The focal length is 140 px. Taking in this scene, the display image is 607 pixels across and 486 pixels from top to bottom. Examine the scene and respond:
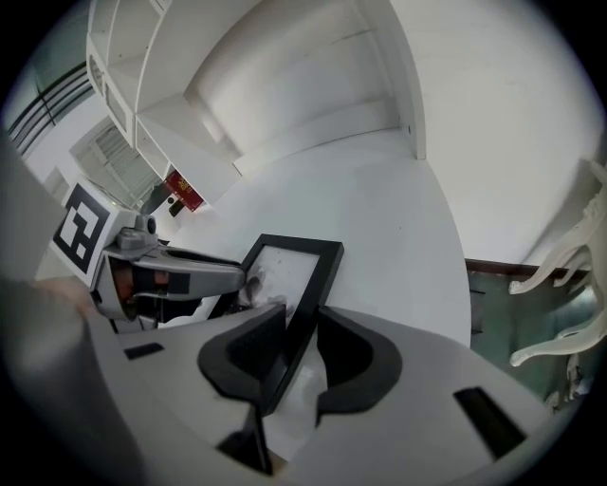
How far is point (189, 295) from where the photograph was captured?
0.097 m

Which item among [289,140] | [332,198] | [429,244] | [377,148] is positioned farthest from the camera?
[289,140]

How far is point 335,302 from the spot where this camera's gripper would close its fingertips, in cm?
3.3

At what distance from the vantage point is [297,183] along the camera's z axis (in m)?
0.285

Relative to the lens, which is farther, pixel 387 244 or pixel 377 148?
pixel 377 148

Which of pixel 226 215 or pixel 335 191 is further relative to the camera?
pixel 226 215

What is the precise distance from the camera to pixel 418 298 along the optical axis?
82 millimetres

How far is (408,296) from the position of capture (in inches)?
3.40

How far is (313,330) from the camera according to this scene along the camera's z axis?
0.369 feet

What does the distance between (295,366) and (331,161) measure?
343mm

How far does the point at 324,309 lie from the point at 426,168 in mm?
228

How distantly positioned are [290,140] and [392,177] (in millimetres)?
413

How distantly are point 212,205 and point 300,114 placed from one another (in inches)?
19.33

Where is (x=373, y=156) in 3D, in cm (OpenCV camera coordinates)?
(13.1, -15.4, 23.3)

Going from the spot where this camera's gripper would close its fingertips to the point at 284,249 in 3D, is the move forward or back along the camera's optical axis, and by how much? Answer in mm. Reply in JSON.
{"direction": "forward", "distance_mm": 51}

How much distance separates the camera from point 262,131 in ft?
1.627

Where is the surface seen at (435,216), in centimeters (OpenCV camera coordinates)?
(13.1, -2.1, 11.1)

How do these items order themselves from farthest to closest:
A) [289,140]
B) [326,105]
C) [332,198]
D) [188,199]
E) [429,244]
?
1. [188,199]
2. [289,140]
3. [326,105]
4. [332,198]
5. [429,244]

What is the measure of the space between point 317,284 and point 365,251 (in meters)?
0.055

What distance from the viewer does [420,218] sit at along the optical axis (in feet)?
0.389

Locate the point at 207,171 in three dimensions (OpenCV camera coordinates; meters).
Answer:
(-0.414, -0.286, 0.515)

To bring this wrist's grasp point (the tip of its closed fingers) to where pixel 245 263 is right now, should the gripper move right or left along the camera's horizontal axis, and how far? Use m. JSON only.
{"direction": "left", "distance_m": 0.065}

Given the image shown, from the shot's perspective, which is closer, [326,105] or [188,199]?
[326,105]

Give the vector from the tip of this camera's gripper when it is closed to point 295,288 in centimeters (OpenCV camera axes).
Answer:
(0.0, -0.9, 1.4)

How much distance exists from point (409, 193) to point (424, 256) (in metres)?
0.087

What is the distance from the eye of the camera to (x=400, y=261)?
105 mm

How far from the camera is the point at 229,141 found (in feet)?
1.955
